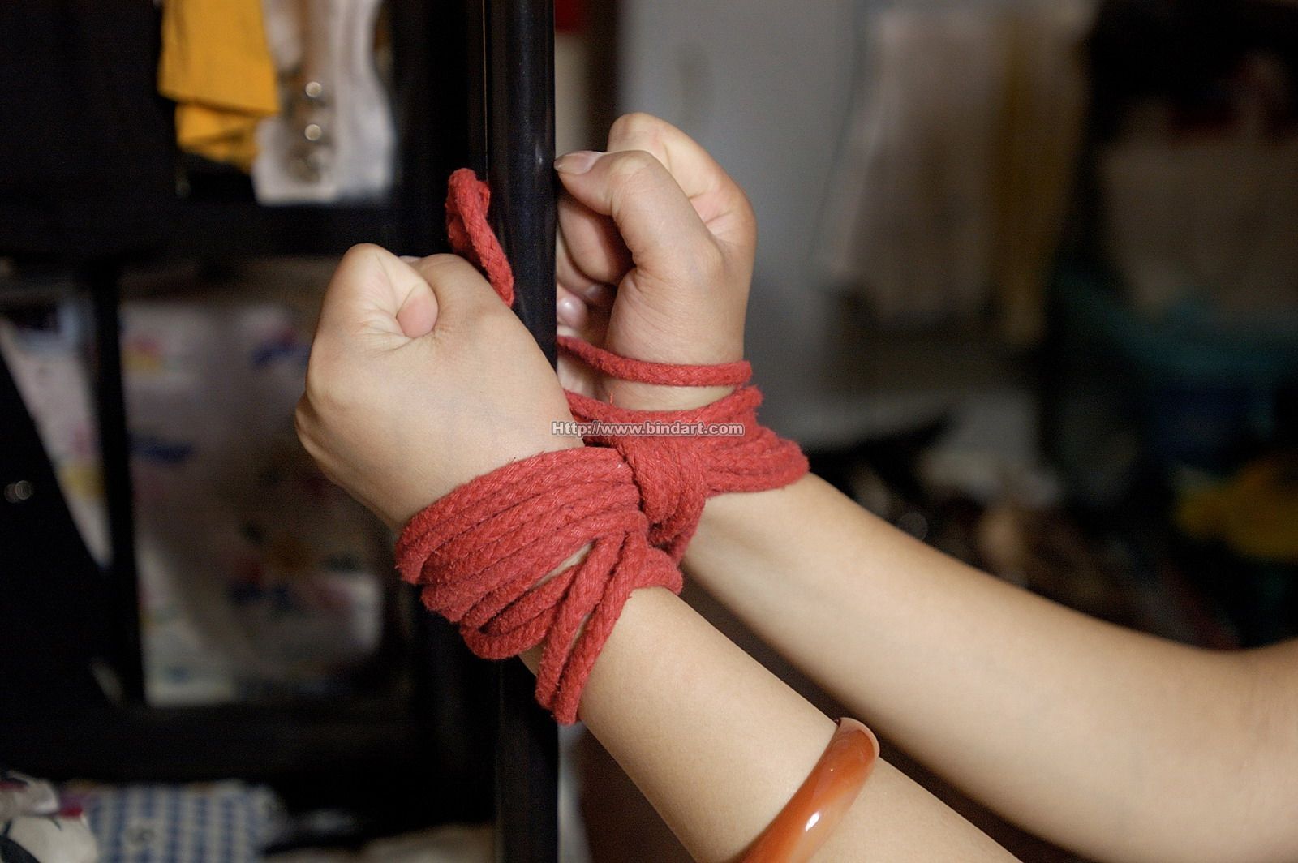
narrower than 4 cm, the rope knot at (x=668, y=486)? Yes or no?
Yes.

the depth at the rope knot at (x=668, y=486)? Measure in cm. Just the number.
42.0

